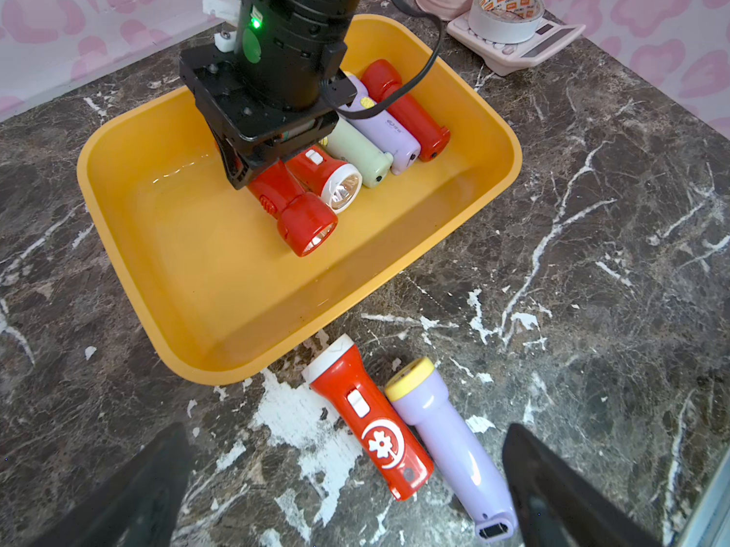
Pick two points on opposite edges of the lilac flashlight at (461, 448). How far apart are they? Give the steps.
Real span ≈ 3.7 cm
Edge pixels: (435, 465), (477, 439)
Span in the image = √((477 − 435)² + (465 − 439)²) = 49 px
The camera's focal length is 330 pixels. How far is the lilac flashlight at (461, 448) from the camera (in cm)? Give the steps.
Depth = focal length × real span / span in the image = 330 × 3.7 / 49 = 24.9 cm
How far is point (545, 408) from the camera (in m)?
0.288
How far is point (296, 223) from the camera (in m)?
0.264
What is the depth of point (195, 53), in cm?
18.9
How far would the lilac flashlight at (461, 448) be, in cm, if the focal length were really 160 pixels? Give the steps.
Depth = focal length × real span / span in the image = 160 × 3.7 / 49 = 12.1 cm
